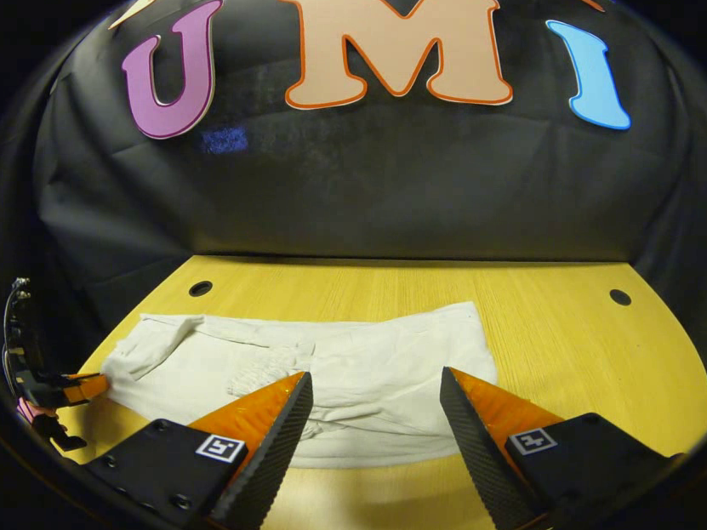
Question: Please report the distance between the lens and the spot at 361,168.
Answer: 419 millimetres

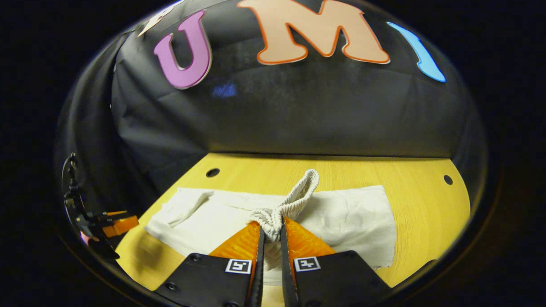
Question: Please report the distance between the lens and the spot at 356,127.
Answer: 359 millimetres

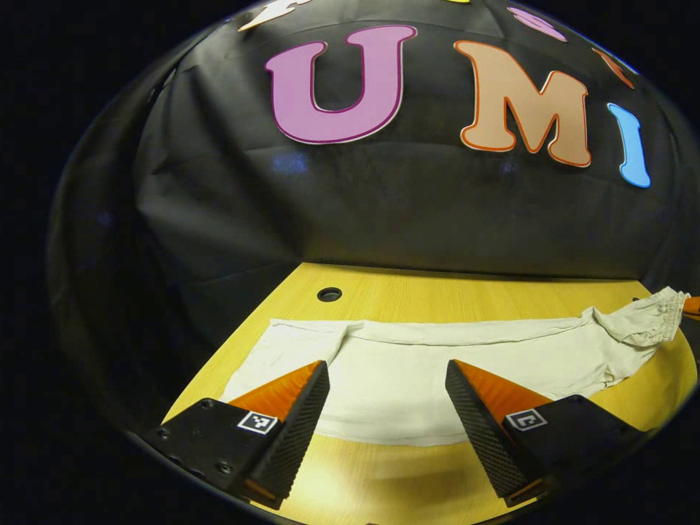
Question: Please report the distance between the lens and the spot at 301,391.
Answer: 101 millimetres

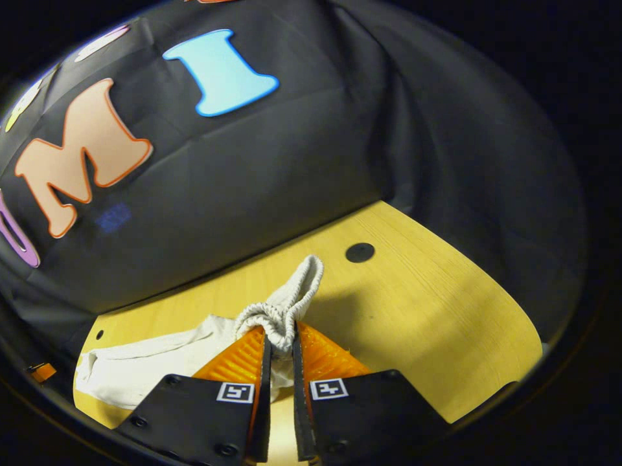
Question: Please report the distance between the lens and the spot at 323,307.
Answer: 314 millimetres

